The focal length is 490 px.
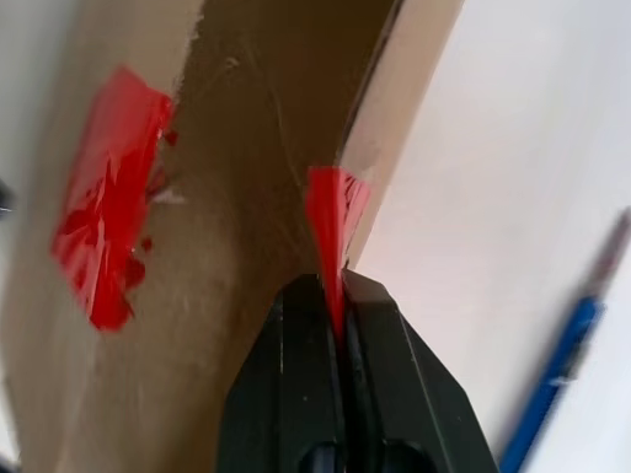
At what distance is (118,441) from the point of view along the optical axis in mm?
88

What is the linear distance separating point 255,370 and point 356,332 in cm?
1.6

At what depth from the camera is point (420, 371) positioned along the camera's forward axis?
0.219ft

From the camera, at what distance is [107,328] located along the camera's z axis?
95mm

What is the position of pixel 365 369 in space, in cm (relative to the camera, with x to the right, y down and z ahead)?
(0.7, 1.8, 6.5)

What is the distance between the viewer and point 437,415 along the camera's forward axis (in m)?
0.062

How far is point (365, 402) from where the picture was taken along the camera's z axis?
0.206ft

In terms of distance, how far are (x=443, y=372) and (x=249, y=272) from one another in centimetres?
4.6

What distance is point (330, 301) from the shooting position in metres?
0.076

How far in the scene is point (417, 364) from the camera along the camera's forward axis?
6.7 cm

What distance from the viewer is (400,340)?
70mm

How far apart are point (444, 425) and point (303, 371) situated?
19mm

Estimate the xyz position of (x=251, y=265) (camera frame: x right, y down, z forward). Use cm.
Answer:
(-1.4, 0.6, 10.0)

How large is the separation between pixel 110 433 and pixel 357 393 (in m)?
0.053

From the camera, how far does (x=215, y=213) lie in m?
0.103

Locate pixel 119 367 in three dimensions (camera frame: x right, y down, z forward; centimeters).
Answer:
(-3.9, 2.6, 9.3)

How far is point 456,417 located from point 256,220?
0.186 ft
